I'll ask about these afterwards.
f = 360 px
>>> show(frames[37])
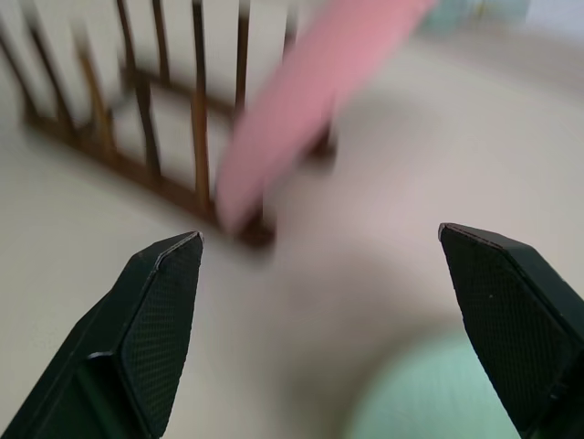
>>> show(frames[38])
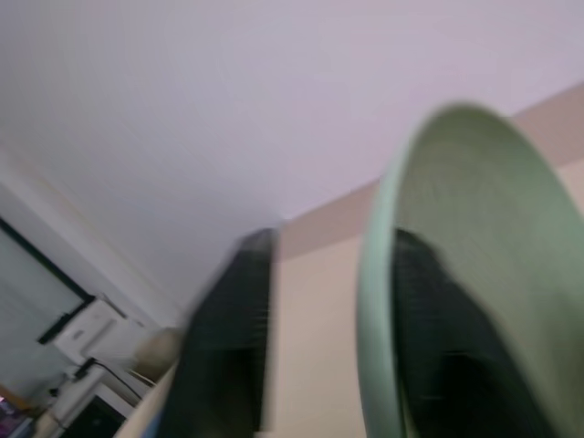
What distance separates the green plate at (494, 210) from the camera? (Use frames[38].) 16.1 cm
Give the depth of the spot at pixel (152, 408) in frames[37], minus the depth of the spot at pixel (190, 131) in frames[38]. -76.4 cm
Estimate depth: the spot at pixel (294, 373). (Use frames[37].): 18.6 cm
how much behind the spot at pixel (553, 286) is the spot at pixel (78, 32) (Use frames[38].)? 62.2 cm
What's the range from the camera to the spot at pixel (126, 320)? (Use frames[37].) 6.1 cm
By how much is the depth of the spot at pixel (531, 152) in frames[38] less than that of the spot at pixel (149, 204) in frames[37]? 7.9 cm
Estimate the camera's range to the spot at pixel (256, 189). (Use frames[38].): 86.6 cm
